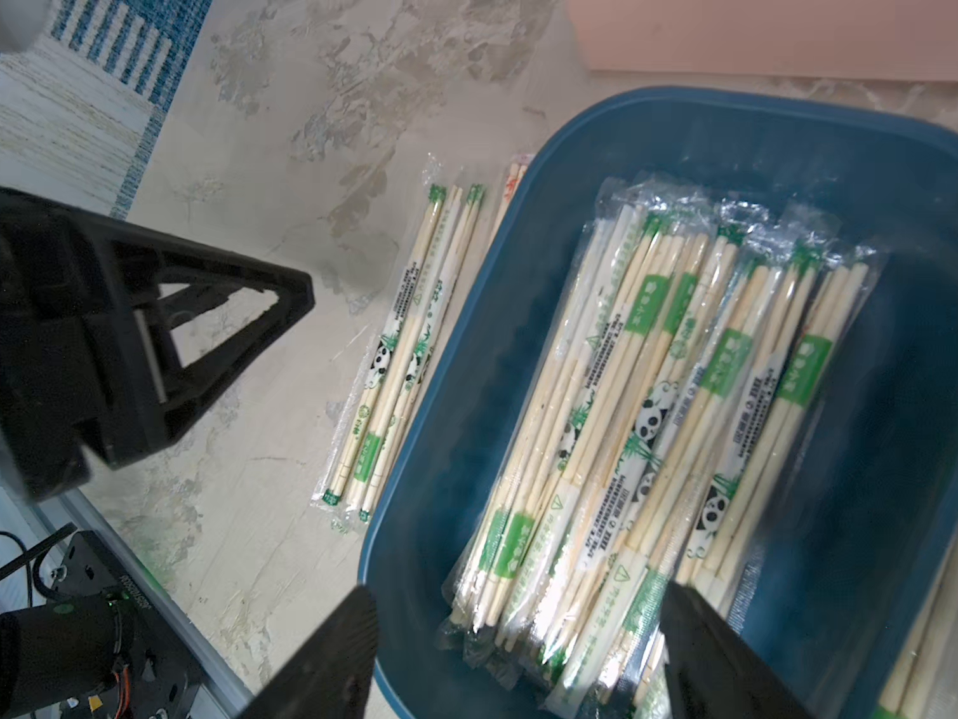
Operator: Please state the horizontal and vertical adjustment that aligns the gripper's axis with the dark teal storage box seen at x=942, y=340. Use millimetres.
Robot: 142 millimetres right and 34 millimetres up
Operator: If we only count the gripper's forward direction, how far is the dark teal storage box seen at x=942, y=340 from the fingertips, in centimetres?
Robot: 7.4 centimetres
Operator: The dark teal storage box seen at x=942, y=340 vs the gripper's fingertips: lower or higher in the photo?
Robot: higher
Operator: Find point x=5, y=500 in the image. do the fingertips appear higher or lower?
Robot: lower
